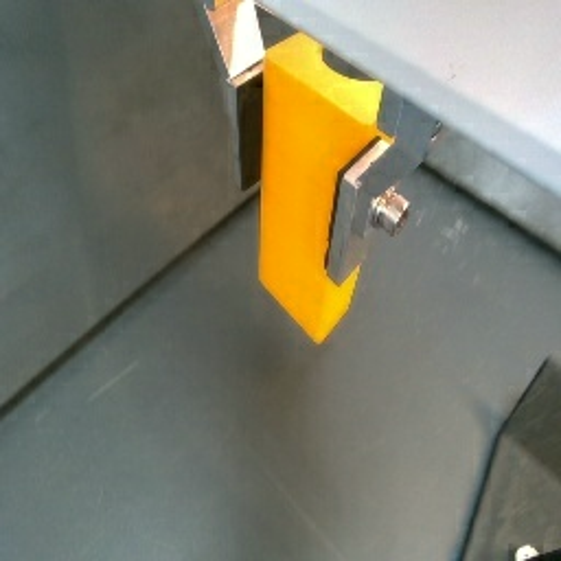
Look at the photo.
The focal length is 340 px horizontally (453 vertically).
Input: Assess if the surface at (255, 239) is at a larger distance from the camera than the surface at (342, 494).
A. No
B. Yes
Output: B. Yes
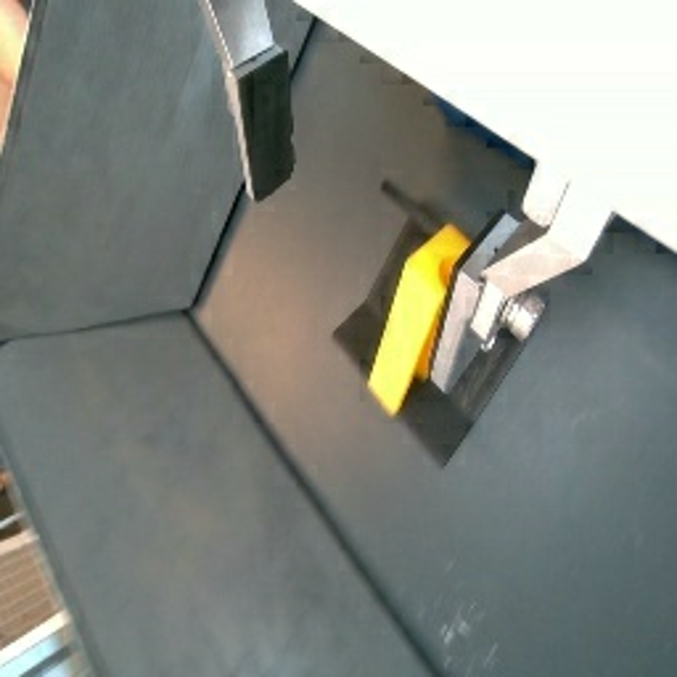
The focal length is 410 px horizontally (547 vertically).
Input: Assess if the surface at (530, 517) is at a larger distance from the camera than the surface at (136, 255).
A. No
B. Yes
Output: A. No
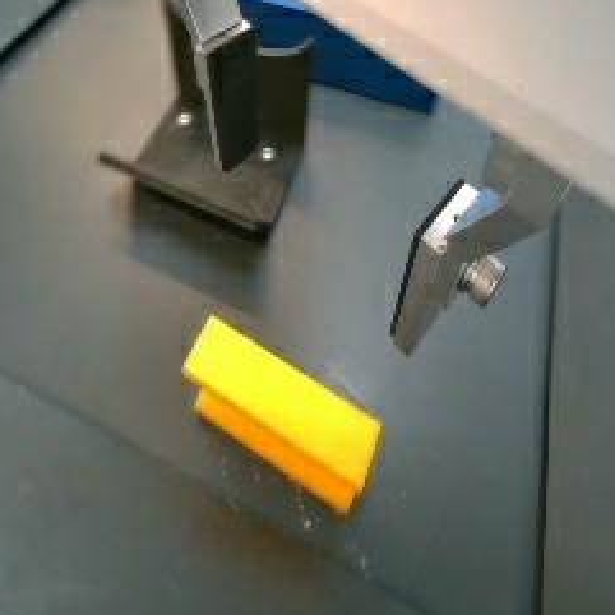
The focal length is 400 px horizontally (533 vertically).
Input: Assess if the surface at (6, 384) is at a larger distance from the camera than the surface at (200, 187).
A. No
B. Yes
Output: A. No
